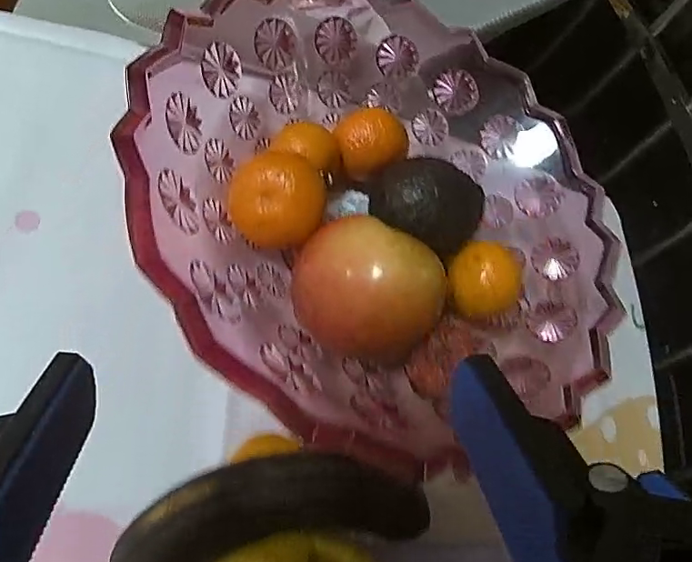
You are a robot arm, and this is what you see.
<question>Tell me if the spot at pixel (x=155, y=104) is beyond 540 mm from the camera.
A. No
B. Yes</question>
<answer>A</answer>
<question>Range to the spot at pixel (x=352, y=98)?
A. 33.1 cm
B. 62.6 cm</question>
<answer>A</answer>
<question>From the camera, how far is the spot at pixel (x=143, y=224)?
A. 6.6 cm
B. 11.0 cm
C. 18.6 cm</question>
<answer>C</answer>
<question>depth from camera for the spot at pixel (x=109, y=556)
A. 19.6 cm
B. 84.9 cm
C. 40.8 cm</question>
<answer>A</answer>
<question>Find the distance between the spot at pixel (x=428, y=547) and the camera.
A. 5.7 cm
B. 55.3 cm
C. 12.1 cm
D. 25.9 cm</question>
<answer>D</answer>
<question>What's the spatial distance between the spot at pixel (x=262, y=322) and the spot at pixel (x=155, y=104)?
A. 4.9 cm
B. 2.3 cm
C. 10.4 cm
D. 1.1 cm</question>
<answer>C</answer>
